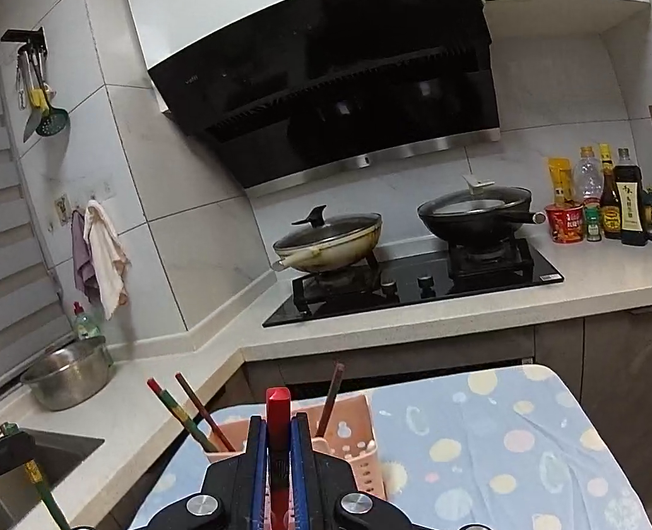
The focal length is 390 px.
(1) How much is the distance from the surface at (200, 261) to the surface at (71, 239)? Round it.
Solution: Roughly 41 centimeters in a straight line.
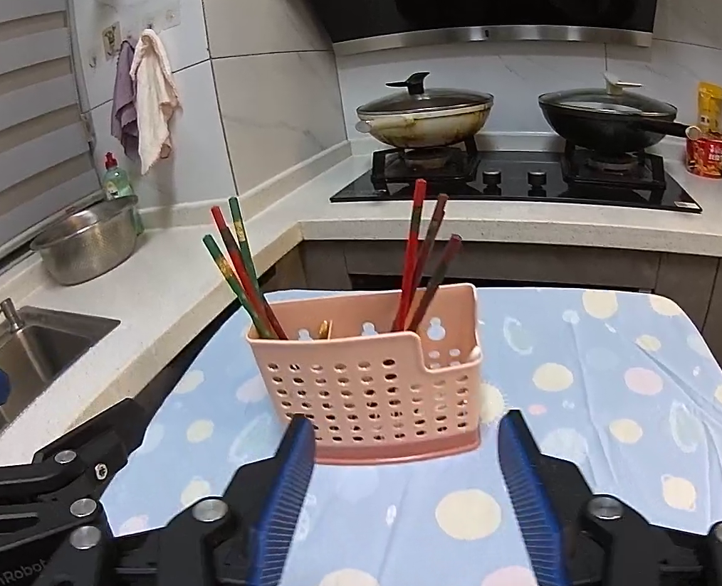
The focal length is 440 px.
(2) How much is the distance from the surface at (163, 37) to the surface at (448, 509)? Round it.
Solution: Roughly 98 centimeters in a straight line.
